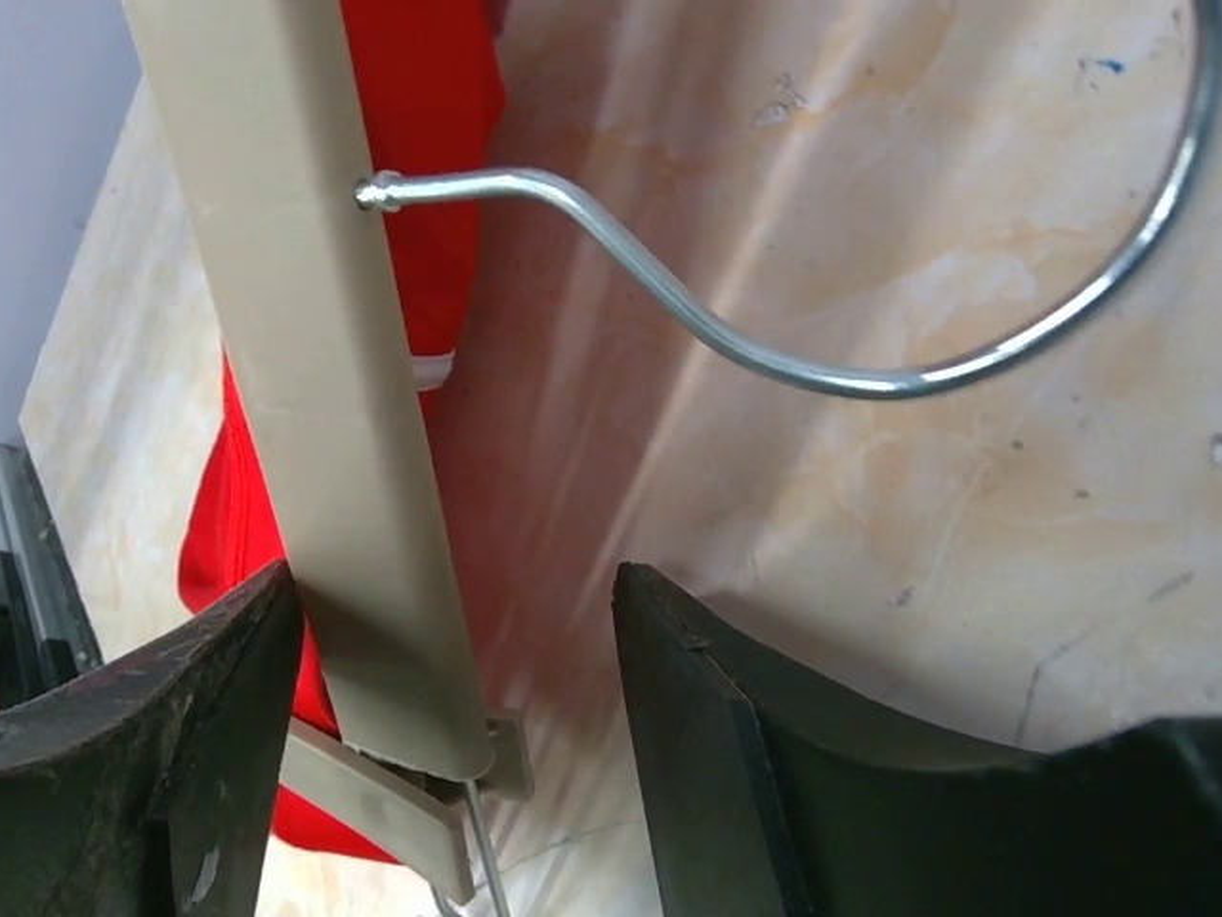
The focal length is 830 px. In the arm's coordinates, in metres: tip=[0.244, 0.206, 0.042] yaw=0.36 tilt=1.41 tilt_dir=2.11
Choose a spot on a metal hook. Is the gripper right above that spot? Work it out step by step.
Metal hook: pixel (390, 191)
Spot straight below the gripper: (467, 577)
Gap right in the image ≈ 0.043 m, after correcting for the viewing angle (in raw pixels, the point is left of the landing spot)
Gap up in the image ≈ 0.028 m
Image right, in the arm's axes = (cos(yaw), sin(yaw)) = (cos(0.36), sin(0.36)) = (0.936, 0.352)
Image up, in the arm's axes = (-sin(yaw), cos(yaw)) = (-0.352, 0.936)
Move = gap right × image right + gap up × image up = 0.043 × (0.936, 0.352) + 0.028 × (-0.352, 0.936) = (0.030, 0.041) m
Target = tip + move = (0.244, 0.206) + (0.030, 0.041) = (0.274, 0.247) m
Length of the move = √(0.030² + 0.041²) = 0.051 m
Lined up (within 0.02 m)? 0.051 ≥ 0.02, so no
